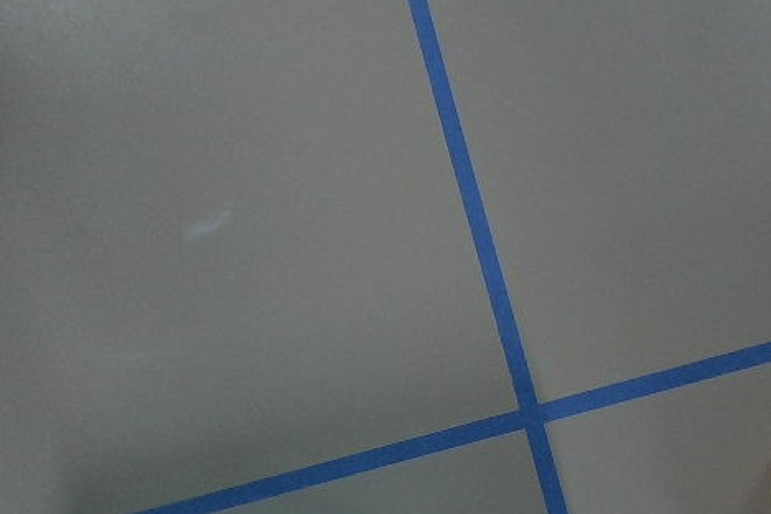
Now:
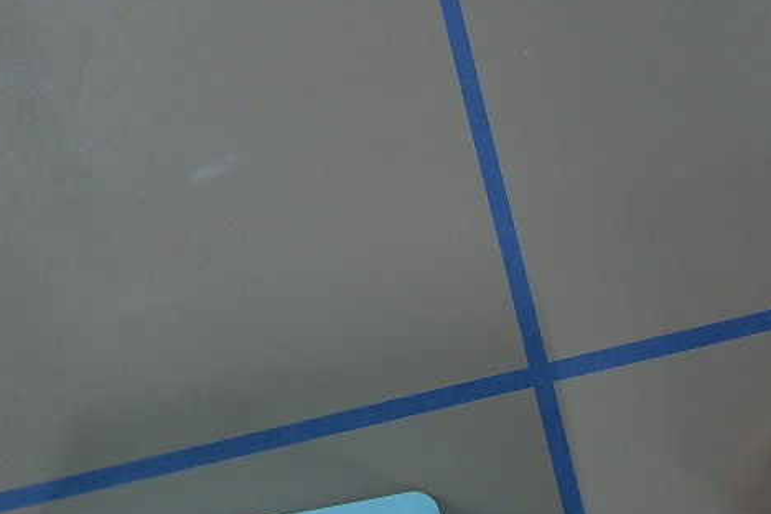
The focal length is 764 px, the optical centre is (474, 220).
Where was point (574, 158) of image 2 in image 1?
[557, 205]
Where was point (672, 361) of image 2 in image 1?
[659, 400]
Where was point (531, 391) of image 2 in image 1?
[522, 432]
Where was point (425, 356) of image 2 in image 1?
[419, 402]
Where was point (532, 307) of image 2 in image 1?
[522, 350]
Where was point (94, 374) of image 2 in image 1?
[98, 429]
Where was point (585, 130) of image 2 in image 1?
[567, 177]
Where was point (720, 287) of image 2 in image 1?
[703, 326]
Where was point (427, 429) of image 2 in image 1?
[423, 473]
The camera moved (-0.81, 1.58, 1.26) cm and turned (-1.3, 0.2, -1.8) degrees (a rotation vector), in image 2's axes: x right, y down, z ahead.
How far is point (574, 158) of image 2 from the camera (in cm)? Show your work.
Same point in image 1: (557, 205)
Lens distortion: small
With the camera's turn undone = (557, 205) rotated by (1.3, -0.2, 1.8) degrees = (555, 190)
Shift in y = 190 − 158 = 32 px
Pixels from centre = 190 − 220 = -30 px
Depth = (focal length × move down − pixels from centre × move ahead) ÷ shift = (764 × 1.58 − (-30) × 1.26) ÷ 32 = (1207.12 − (-37.8)) ÷ 32 = 1244.92 ÷ 32 = 38.9 cm
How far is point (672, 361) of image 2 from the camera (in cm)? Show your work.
Same point in image 1: (659, 400)
Lens distortion: small
With the camera's turn undone = (659, 400) rotated by (1.3, -0.2, 1.8) degrees = (650, 387)
Shift in y = 387 − 361 = 26 px
Pixels from centre = 387 − 220 = 167 px
Depth = (focal length × move down − pixels from centre × move ahead) ÷ shift = (764 × 1.58 − 167 × 1.26) ÷ 26 = (1207.12 − 210.42) ÷ 26 = 996.7 ÷ 26 = 38.3 cm
